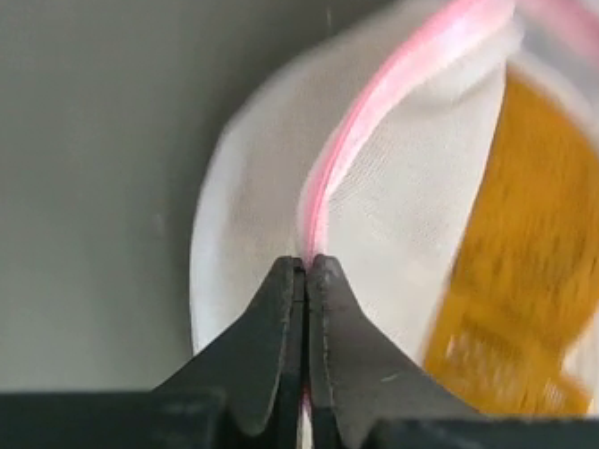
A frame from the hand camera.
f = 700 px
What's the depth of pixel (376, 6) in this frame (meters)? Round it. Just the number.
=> 0.25
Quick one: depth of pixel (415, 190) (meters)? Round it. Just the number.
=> 0.19
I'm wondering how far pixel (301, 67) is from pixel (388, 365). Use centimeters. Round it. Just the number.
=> 16
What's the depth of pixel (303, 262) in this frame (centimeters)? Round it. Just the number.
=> 14
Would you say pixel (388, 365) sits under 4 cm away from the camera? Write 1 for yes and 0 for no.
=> 0
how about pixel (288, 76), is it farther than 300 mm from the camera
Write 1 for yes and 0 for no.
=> 0
